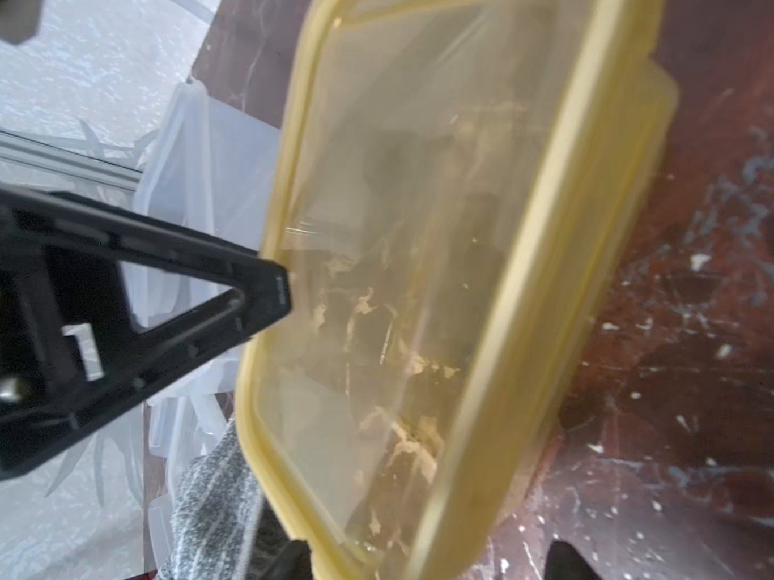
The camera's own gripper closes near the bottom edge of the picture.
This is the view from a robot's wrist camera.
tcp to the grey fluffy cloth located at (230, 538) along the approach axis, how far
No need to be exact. 68 mm.
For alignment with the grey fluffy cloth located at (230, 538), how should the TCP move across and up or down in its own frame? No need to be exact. Left by 99 mm; down by 84 mm.
